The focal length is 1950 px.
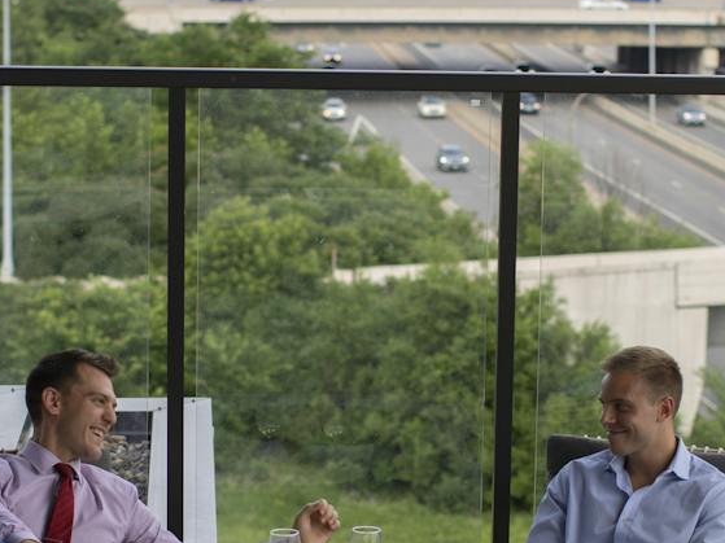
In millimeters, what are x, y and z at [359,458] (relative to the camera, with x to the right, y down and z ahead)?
(-7, 537, 5586)

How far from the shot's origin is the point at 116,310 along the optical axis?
18.0 feet

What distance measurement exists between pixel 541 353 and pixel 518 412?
183 millimetres

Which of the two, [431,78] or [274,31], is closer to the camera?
[431,78]

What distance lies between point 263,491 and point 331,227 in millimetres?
779

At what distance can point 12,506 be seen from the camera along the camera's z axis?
448cm

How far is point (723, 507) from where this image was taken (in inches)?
183

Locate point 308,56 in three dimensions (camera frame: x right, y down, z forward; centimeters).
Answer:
(-143, -564, 5148)

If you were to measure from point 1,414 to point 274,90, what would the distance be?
1204 millimetres

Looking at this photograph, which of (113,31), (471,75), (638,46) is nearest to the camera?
(471,75)

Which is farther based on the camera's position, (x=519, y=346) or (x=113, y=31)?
(x=113, y=31)

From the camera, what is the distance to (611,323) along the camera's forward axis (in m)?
5.56

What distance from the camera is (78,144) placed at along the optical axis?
18.0 feet

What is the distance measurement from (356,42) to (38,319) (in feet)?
156

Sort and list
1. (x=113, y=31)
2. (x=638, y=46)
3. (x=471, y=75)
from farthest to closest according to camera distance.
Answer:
(x=638, y=46) → (x=113, y=31) → (x=471, y=75)

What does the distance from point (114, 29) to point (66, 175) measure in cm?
3950

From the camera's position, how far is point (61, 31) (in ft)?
143

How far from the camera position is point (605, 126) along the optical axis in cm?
552

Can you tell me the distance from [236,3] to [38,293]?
137 ft

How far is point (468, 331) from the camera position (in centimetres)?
556

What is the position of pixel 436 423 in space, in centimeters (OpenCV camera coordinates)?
(21, 43, 558)

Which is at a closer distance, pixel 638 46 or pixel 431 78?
pixel 431 78

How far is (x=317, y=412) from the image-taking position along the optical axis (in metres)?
5.56
